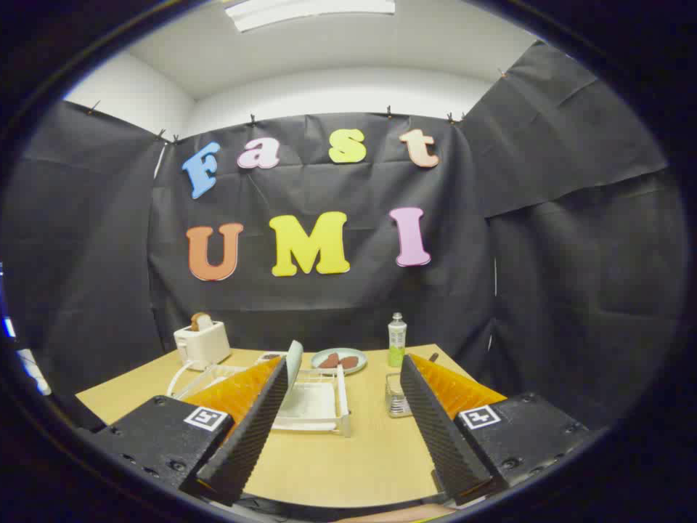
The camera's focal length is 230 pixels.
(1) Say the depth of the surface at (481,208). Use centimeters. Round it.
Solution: Around 103 cm
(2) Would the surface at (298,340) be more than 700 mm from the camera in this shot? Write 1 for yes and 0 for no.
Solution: 1
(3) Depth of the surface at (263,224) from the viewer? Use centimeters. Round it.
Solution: Around 102 cm
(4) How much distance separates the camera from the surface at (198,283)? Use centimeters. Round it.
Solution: Around 97 cm
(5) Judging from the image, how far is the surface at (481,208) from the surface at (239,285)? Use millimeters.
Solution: Around 1259 mm
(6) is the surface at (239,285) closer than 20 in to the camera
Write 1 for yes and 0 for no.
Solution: 0
